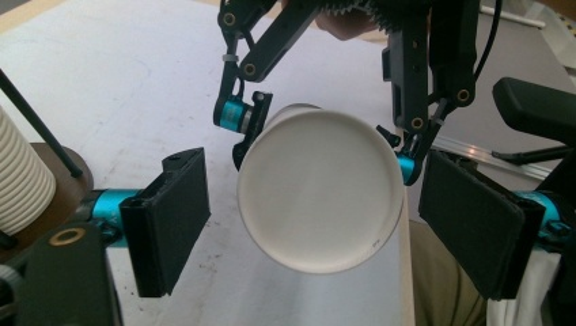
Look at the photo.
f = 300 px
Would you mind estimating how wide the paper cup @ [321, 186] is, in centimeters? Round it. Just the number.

5

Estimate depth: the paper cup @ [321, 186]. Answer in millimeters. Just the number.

98

